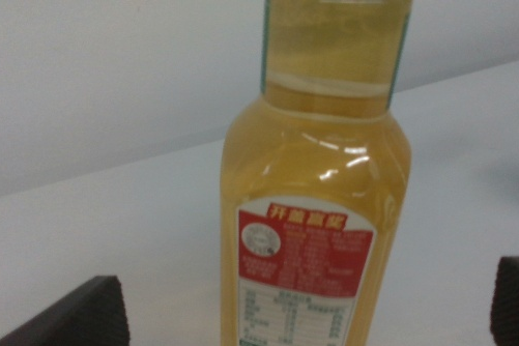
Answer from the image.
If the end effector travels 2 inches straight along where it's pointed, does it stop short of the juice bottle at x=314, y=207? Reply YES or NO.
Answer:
NO
